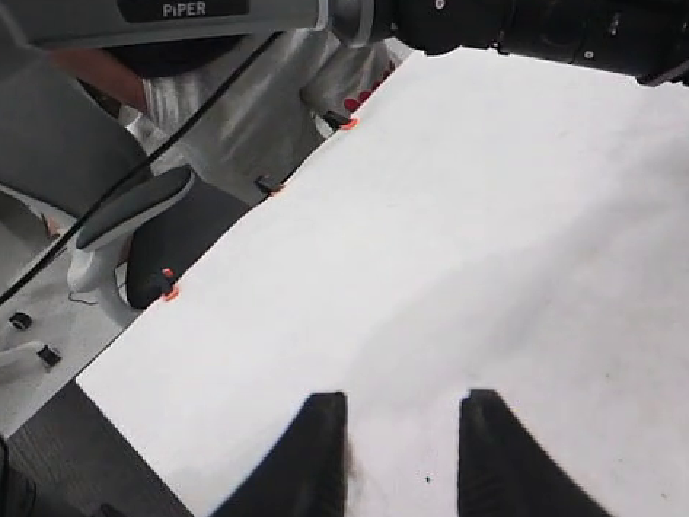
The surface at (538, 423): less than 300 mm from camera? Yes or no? No.
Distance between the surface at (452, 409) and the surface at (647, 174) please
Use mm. 245 mm
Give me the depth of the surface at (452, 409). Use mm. Roughly 490 mm from the viewpoint.
